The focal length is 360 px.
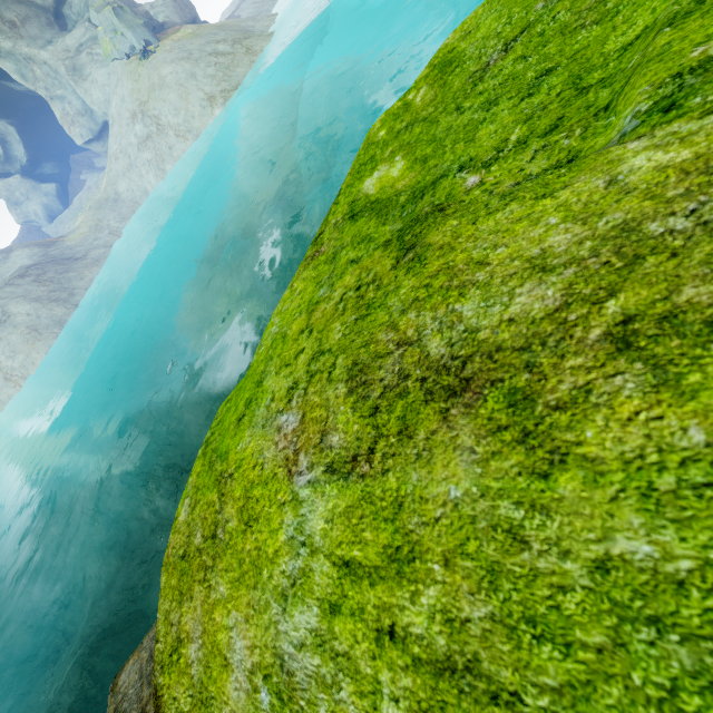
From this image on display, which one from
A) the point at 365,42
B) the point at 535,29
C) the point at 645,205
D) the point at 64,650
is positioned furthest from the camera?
the point at 64,650

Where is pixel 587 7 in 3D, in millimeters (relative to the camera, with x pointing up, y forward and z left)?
(1290, 1316, -854)

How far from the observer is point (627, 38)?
1157mm

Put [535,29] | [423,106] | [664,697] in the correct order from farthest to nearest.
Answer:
1. [423,106]
2. [535,29]
3. [664,697]

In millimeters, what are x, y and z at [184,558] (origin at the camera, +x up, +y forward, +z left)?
(-736, 1297, 626)

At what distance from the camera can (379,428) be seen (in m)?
0.88

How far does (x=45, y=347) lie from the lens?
25.5m

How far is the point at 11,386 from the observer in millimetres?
25312

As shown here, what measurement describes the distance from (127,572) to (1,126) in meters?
61.0

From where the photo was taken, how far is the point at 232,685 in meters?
1.03

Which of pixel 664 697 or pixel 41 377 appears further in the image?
pixel 41 377

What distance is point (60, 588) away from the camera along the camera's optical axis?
21.5 metres

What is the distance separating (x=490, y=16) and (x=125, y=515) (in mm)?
26253

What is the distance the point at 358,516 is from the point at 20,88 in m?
69.2

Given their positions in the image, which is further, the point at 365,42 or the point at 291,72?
the point at 291,72

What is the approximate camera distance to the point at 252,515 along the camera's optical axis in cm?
105

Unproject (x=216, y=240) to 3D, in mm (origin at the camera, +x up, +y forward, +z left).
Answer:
(9123, 27938, 10957)

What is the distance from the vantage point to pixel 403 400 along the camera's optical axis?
87cm

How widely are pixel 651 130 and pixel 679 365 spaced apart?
629 millimetres

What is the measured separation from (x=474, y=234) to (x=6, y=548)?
35.4 m

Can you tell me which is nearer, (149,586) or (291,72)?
(149,586)

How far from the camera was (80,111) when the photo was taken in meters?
40.9

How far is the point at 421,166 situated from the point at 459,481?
1.43 metres
